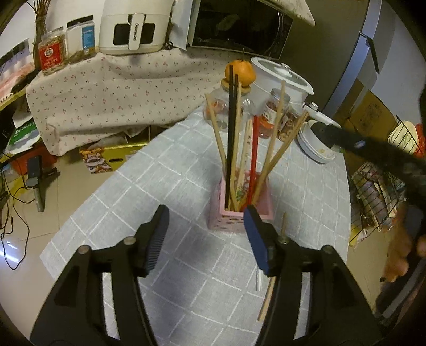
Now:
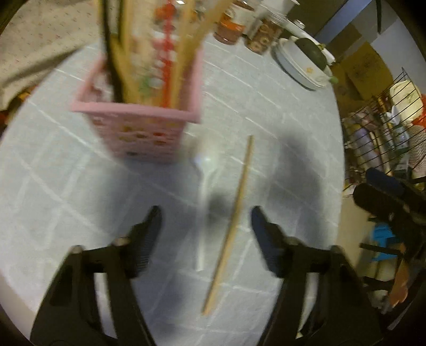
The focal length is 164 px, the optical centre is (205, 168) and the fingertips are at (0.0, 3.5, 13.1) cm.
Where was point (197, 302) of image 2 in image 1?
[256, 313]
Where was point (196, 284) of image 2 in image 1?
[256, 300]
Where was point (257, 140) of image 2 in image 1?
[288, 214]
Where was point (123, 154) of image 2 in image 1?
[218, 228]
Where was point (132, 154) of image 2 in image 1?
[223, 228]
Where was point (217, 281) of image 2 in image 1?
[267, 297]
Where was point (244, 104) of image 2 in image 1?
[279, 191]
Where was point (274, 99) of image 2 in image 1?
[297, 181]
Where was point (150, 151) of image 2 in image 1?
[235, 227]
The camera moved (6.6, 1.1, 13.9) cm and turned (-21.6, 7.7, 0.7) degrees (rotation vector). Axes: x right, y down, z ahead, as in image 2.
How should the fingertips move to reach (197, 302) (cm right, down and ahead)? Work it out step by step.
Match in image 1: (256, 313)
Lens distortion: too large to triangulate
Depth by eye ≈ 13.7 cm
Right of the camera ≈ -0.9 cm
Down from the camera ≈ 15.1 cm
Offset = (right, down, depth) − fingertips = (-0.9, 15.1, 13.7) − (0.0, 3.5, 13.1) = (-0.9, 11.6, 0.6) cm
Would closing now pinch that exact spot? no
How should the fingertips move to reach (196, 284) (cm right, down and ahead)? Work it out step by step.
Match in image 1: (256, 300)
Lens distortion: too large to triangulate
Depth by eye ≈ 14.4 cm
Right of the camera ≈ -1.0 cm
Down from the camera ≈ 12.6 cm
Offset = (right, down, depth) − fingertips = (-1.0, 12.6, 14.4) − (0.0, 3.5, 13.1) = (-1.0, 9.1, 1.3) cm
Would closing now pinch that exact spot? no
